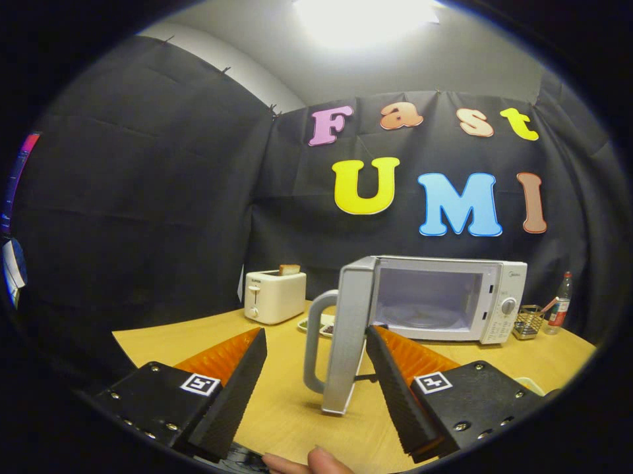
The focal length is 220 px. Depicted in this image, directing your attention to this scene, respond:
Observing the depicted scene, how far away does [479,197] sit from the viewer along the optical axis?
651 millimetres

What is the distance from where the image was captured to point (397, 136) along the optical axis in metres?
0.868

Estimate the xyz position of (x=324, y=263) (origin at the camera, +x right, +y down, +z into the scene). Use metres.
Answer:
(0.033, 0.130, 0.932)

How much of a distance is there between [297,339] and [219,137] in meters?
1.039

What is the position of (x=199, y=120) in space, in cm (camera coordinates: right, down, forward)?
(-54.6, -63.5, 75.9)

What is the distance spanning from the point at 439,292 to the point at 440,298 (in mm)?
24

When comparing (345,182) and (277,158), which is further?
(277,158)

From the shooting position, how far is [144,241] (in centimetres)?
61.0

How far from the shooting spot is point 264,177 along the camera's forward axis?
1119 millimetres

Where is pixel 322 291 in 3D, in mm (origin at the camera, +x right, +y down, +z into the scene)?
(27, 273, 920)

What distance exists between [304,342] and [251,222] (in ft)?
2.627

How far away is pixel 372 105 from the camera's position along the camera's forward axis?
3.206 ft

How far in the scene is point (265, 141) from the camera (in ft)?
3.826

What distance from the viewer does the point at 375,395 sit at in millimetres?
238

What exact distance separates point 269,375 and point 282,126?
140.7 cm

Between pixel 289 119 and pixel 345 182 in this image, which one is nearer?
pixel 345 182

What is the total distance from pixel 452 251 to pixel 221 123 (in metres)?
1.235

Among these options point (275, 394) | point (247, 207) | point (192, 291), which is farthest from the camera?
point (247, 207)

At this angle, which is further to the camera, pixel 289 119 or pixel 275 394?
pixel 289 119

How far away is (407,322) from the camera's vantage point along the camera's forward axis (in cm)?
51.3

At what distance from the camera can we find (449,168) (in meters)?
0.725

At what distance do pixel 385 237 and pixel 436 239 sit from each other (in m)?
0.203

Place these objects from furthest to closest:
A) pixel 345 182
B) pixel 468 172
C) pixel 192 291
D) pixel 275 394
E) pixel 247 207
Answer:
pixel 247 207 > pixel 345 182 > pixel 192 291 > pixel 468 172 > pixel 275 394
